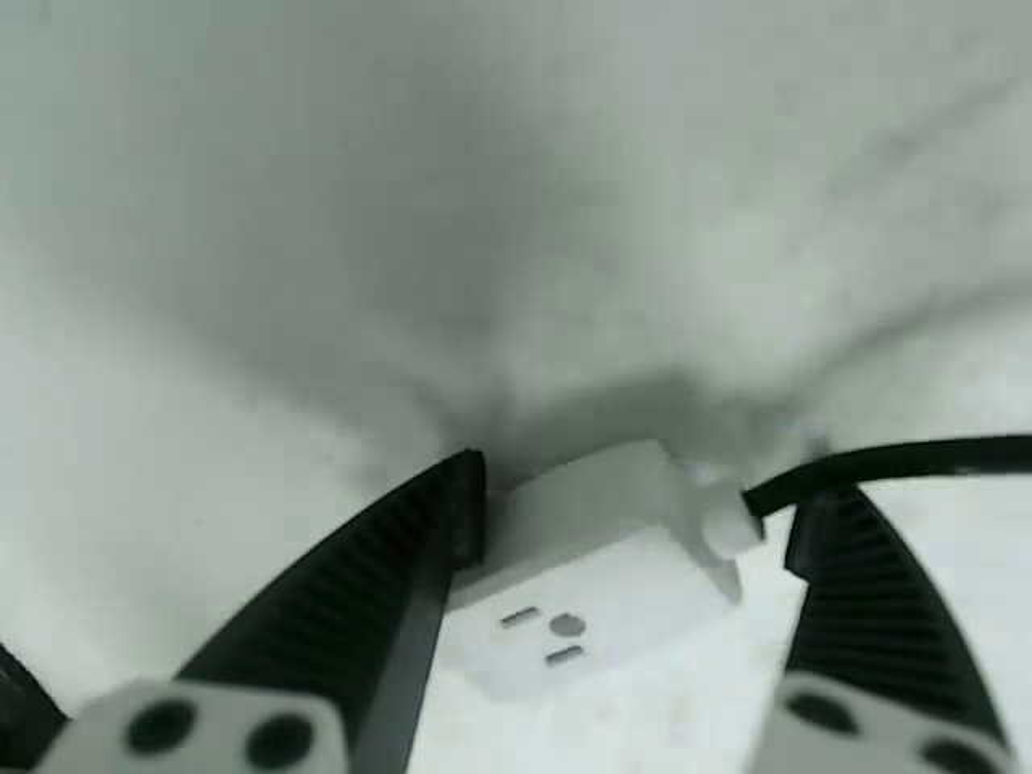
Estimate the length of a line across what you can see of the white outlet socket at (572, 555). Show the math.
Real size ≈ 3.8 cm
Opposite edges: (543, 474), (613, 667)
Apparent size = √((613 − 543)² + (667 − 474)²) = 205 px
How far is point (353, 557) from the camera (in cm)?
10.1
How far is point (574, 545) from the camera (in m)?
0.117
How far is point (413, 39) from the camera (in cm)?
9.4
